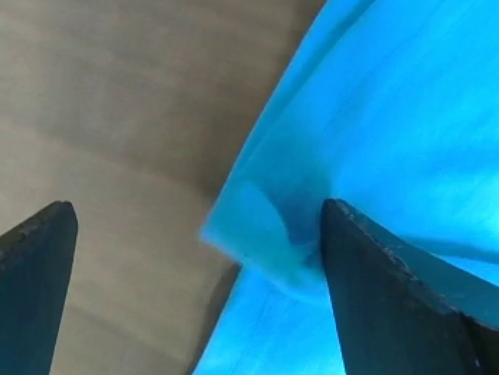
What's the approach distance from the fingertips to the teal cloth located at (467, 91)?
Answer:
1.7 centimeters
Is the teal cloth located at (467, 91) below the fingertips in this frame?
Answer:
no
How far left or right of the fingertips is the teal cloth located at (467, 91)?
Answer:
right by 6.9 centimeters
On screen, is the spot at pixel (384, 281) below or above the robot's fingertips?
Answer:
below
